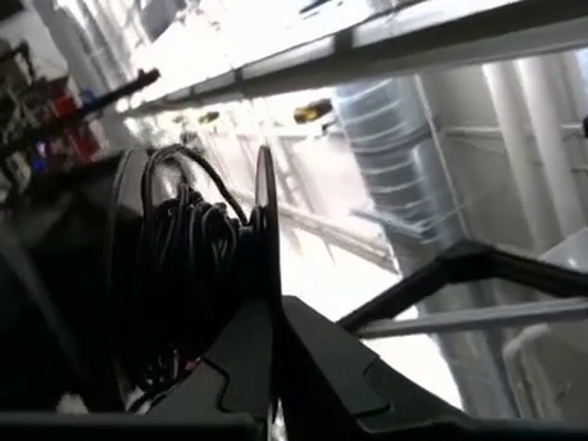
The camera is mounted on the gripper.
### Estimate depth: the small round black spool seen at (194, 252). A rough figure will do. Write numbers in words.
Twelve centimetres.

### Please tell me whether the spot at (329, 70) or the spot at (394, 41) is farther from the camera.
The spot at (329, 70).

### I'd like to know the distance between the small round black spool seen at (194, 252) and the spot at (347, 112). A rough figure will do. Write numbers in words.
Two hundred sixty-six centimetres.

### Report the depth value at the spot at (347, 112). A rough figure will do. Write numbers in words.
Two hundred seventy centimetres.

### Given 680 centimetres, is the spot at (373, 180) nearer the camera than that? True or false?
True.

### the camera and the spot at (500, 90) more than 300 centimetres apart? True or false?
False.

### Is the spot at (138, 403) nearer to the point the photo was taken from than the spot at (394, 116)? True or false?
True.

